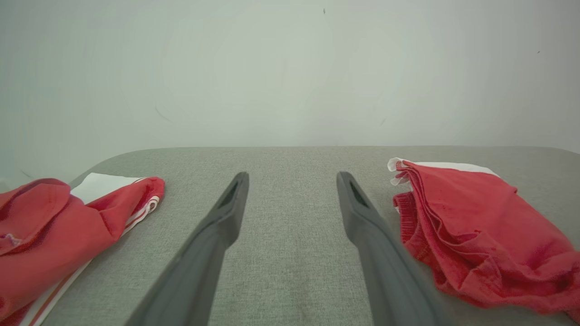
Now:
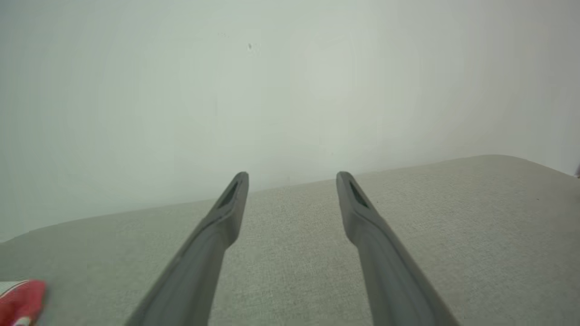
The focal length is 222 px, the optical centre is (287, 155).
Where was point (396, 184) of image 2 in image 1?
[448, 152]
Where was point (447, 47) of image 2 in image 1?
[525, 20]
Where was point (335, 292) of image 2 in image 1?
[388, 215]
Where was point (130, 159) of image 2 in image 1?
[208, 109]
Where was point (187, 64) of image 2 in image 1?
[263, 25]
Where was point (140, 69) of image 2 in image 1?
[223, 29]
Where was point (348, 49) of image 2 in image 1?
[417, 16]
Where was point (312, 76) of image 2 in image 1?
[376, 42]
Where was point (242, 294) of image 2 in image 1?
[313, 206]
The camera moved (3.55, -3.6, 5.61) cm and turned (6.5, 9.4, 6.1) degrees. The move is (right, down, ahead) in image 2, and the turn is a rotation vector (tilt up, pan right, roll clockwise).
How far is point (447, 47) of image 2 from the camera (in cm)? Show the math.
Match in image 1: (525, 20)
Lens distortion: too large to triangulate
Depth by eye ≈ 52.5 cm
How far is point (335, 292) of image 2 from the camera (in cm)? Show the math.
Match in image 1: (388, 215)
Lens distortion: small
Without the rotation = (388, 215) rotated by (-6.5, -9.4, -6.1) degrees = (356, 229)
Disparity in y = 229 - 292 = -63 px
Pixels from centre = 229 - 155 = 74 px
Depth = (focal length × move down - pixels from centre × move ahead) / disparity = (222 × (-3.6) - 74 × 5.61) / (-63) = (-799.2 - 415.14) / (-63) = -1214.34 / (-63) = 19.3 cm
